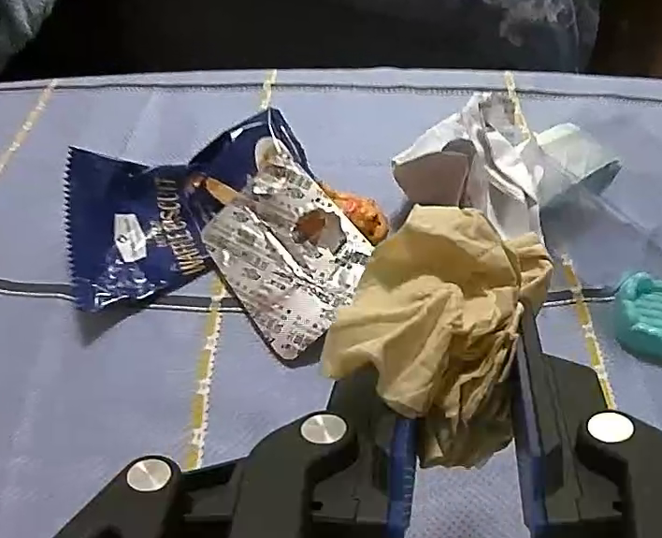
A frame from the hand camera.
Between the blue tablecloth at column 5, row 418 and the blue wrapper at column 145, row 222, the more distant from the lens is the blue wrapper.
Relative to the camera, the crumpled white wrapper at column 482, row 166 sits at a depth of 239 millimeters.
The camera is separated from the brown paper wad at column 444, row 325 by 95 millimeters.
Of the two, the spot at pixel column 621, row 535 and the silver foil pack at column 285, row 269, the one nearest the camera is the spot at pixel column 621, row 535.
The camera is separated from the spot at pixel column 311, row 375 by 223 millimeters.
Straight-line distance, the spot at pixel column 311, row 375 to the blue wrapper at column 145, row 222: 107 millimeters.
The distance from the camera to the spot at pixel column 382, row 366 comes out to 92 millimeters.
